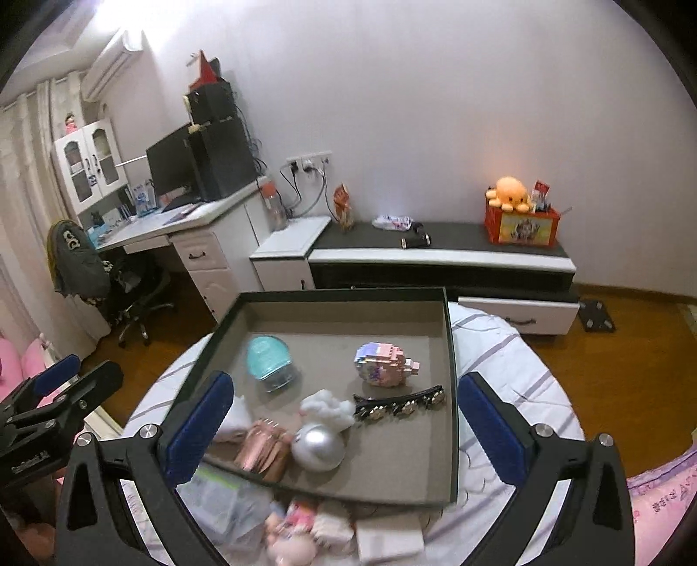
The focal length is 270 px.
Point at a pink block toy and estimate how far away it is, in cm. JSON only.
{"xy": [384, 364], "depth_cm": 24.5}
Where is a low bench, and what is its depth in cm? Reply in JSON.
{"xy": [440, 257], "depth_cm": 98.4}
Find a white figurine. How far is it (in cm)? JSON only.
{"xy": [327, 407], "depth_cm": 21.4}
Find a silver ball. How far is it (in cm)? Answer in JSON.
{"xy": [318, 446], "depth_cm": 19.5}
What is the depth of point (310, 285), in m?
1.233
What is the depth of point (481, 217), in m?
1.154
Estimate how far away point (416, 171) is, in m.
1.117
